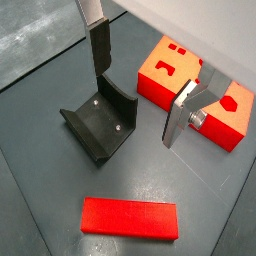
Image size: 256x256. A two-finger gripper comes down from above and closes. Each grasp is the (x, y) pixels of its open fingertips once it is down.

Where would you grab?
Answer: [[128, 247], [129, 196]]

